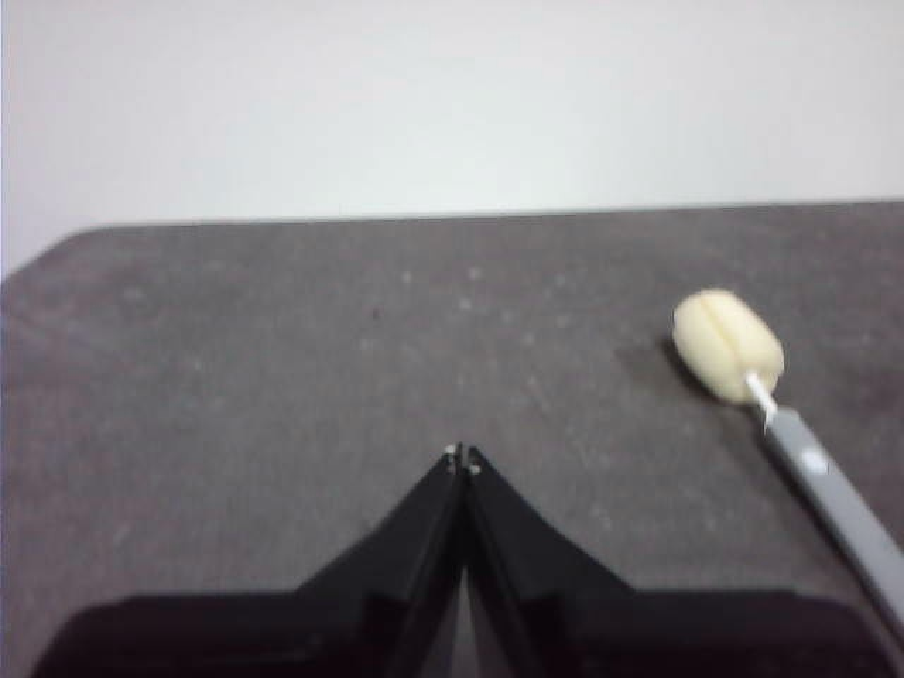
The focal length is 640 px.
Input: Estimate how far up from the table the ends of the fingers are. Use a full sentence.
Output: The fingertips are 140 mm off the table.
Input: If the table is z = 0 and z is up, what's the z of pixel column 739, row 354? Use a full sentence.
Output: Relative to the table, the height of pixel column 739, row 354 is 35 mm.
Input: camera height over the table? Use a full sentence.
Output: The lens's height over the table is 224 mm.
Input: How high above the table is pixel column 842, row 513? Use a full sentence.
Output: Pixel column 842, row 513 is 16 mm above the table.
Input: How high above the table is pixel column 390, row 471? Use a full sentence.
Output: Pixel column 390, row 471 is 0 mm above the table.
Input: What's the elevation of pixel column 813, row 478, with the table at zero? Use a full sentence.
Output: Measured up from the table, pixel column 813, row 478 is at 17 mm.
